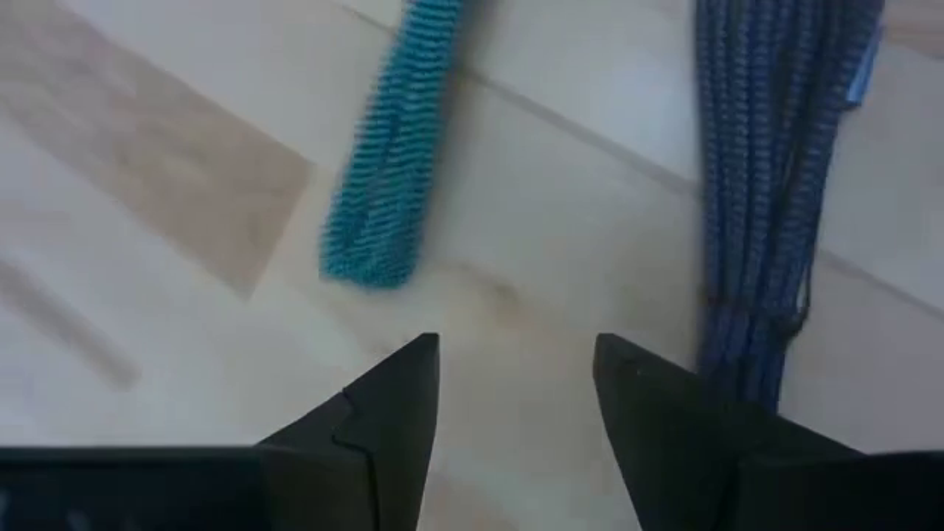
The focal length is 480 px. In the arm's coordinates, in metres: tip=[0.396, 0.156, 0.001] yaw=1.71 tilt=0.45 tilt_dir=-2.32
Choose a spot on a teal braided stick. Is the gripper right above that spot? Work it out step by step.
Teal braided stick: pixel (372, 236)
Where the gripper would land: (532, 340)
Offset right in the picture: about -0.040 m
Offset up in the picture: about 0.026 m
Picture right, in the arm's axes = (cos(yaw), sin(yaw)) = (cos(1.71), sin(1.71)) = (-0.139, 0.990)
Picture up, in the arm's axes = (-sin(yaw), cos(yaw)) = (-0.990, -0.139)
Move = offset right * picture right + offset up * picture up = -0.040 * (-0.139, 0.990) + 0.026 * (-0.990, -0.139) = (-0.020, -0.043) m
Target = tip + move = (0.396, 0.156) + (-0.020, -0.043) = (0.376, 0.113) m
Length of the move = sqrt((-0.020)^2 + (-0.043)^2) = 0.047 m
Lined up (within 0.02 m)? 0.047 >= 0.02, so no
